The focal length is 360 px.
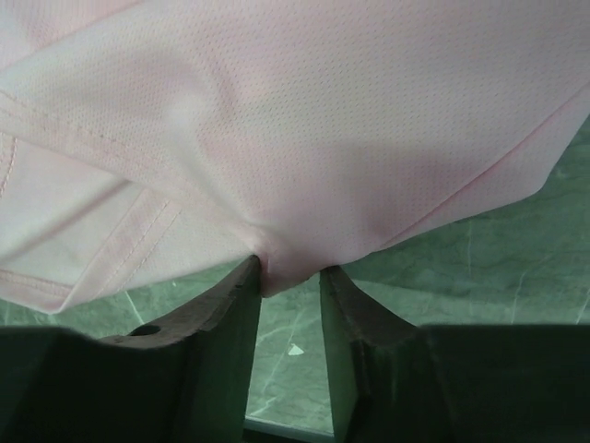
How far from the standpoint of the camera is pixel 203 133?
117 mm

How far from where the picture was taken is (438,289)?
0.14 metres

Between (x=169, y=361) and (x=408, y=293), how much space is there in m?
0.12

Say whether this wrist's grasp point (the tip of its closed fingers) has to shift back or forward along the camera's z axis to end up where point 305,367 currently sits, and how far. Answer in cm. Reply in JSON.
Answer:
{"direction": "forward", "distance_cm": 4.1}

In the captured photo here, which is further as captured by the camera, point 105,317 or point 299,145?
point 105,317

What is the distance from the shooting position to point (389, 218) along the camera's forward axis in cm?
12.1

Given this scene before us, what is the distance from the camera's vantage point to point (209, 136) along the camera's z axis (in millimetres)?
117

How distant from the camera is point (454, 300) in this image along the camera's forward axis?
5.73 inches

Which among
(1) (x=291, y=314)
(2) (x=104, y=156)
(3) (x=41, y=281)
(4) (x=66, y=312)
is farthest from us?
(4) (x=66, y=312)

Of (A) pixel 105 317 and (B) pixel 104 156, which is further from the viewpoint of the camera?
(A) pixel 105 317

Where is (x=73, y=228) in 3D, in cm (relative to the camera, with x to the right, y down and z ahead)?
(-10.8, 0.4, 16.8)

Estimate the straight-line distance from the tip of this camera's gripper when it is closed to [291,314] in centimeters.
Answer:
3.4

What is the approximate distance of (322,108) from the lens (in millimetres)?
107

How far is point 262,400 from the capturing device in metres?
0.22

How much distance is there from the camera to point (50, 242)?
177 millimetres

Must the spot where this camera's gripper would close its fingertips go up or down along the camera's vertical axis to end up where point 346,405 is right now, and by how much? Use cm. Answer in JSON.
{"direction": "down", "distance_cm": 1.8}

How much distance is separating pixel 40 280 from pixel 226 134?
154 millimetres

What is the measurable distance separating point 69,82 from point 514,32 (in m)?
0.14

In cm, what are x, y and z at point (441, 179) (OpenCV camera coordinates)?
(4.1, -1.2, 10.8)

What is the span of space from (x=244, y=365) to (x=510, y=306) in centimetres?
10.4

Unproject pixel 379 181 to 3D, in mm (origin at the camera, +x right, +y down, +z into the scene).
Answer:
(24, -12, 114)

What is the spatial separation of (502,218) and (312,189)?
6.6cm

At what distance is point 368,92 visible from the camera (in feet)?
0.34

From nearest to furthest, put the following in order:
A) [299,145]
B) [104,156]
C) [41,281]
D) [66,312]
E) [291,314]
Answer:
1. [299,145]
2. [104,156]
3. [291,314]
4. [41,281]
5. [66,312]

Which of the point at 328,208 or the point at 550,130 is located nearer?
the point at 550,130

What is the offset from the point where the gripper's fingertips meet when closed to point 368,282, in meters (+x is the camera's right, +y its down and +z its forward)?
(0.033, 0.008, 0.002)

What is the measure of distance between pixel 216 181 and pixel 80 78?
0.06m
